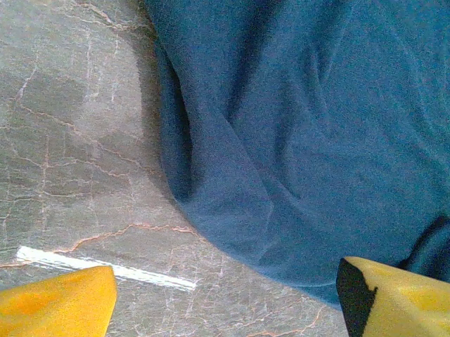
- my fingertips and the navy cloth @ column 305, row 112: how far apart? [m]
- Around 0.159 meters
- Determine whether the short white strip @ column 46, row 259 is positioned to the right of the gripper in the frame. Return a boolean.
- False
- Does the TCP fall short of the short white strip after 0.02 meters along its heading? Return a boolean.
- True
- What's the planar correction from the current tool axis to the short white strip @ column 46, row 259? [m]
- Left: 0.094 meters, down: 0.034 meters
